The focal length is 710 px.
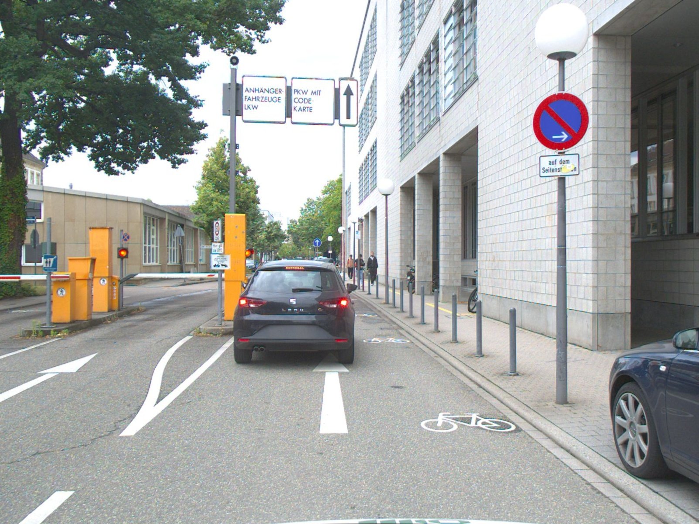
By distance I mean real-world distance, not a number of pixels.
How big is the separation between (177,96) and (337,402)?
21769mm

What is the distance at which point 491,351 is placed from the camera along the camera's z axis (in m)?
11.1

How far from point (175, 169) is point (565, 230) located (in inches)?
905

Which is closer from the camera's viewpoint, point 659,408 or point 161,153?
point 659,408

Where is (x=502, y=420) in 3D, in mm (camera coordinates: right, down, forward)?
(1487, 1472, 6830)

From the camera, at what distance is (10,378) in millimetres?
8896

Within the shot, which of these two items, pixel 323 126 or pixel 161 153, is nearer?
pixel 323 126

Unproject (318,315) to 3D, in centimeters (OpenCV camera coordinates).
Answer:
(-42, 69, 961)

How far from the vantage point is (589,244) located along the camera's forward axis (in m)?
11.2

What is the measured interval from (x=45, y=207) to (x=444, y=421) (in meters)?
41.5

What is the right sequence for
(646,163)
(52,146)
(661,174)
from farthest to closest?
(52,146)
(646,163)
(661,174)

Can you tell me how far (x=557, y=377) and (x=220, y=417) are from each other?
4200mm

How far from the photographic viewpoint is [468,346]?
11.8 meters

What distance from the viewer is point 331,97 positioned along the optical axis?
16778mm

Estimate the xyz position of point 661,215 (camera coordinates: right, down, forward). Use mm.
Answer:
(6682, -956, 14872)

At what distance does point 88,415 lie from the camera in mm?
6870

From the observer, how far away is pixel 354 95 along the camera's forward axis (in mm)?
16762

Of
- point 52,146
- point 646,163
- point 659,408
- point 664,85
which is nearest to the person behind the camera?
point 659,408

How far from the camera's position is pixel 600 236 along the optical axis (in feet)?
36.2

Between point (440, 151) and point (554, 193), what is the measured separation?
37.1 feet

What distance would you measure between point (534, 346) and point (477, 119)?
8.67 meters

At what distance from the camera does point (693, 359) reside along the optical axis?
4.21m

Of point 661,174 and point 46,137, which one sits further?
point 46,137
